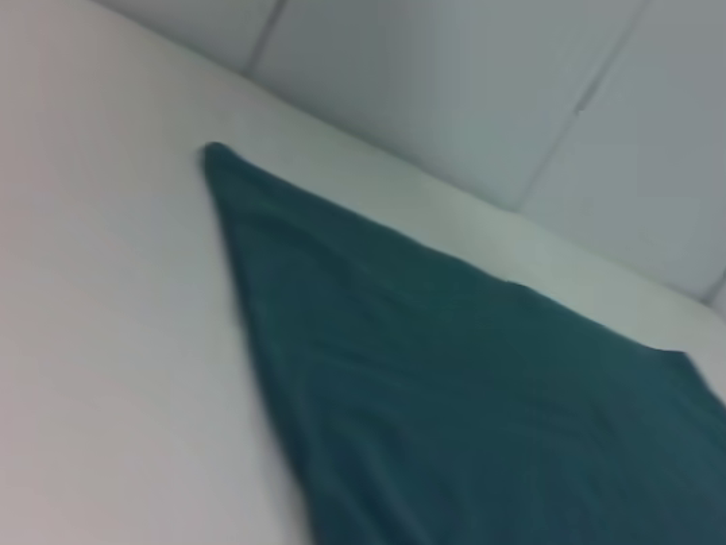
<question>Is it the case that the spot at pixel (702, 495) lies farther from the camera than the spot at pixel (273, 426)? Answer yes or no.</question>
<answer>Yes.</answer>
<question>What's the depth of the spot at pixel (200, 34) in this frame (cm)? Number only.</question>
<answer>93.1</answer>
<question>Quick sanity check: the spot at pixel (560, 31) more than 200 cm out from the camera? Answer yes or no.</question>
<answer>No.</answer>
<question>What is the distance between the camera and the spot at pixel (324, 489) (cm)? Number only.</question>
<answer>33.8</answer>
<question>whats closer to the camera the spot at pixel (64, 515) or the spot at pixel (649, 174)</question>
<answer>spot at pixel (64, 515)</answer>
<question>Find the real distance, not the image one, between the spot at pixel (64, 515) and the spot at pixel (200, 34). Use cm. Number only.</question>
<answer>76.0</answer>
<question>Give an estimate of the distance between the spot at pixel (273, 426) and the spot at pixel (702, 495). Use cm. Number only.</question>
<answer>33.9</answer>
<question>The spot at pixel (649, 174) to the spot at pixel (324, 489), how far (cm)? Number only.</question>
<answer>94.7</answer>
